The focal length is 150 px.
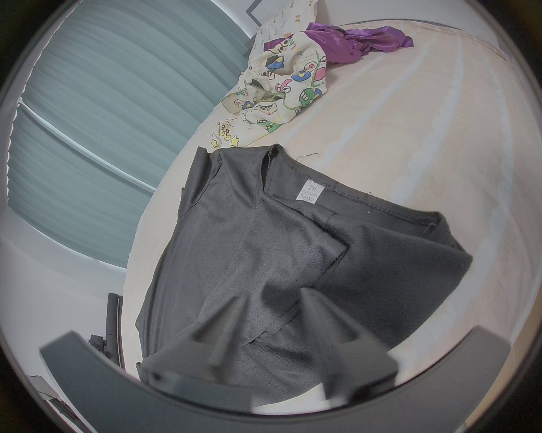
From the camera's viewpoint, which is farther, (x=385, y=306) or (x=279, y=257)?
(x=279, y=257)

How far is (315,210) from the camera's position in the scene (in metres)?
0.12

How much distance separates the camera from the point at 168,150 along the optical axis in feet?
3.88

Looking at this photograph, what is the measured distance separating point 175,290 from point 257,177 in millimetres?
227

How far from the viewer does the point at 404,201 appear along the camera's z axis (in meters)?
0.08

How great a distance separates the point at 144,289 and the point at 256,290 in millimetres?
483

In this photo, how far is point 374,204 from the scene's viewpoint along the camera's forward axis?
90 mm

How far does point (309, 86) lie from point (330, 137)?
0.11 meters

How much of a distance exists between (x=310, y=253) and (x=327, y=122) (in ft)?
0.51

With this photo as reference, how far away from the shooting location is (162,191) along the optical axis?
27.87 inches

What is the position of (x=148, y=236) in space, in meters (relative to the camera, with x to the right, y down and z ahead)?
(-0.533, 0.084, 0.525)

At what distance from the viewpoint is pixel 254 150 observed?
0.660ft

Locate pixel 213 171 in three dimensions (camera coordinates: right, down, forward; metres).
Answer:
(-0.110, -0.087, 0.266)

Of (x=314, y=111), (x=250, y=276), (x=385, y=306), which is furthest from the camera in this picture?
(x=314, y=111)

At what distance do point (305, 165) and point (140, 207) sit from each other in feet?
6.38

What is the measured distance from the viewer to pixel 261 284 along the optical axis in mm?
117

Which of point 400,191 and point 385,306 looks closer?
point 385,306

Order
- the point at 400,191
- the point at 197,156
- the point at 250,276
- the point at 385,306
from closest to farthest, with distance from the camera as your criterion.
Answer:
the point at 385,306, the point at 400,191, the point at 250,276, the point at 197,156

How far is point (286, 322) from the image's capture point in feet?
0.30

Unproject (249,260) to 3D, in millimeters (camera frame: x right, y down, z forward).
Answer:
(-20, 42, 137)

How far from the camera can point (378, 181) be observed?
97mm

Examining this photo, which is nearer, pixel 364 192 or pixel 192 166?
pixel 364 192

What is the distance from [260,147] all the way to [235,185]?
0.214ft
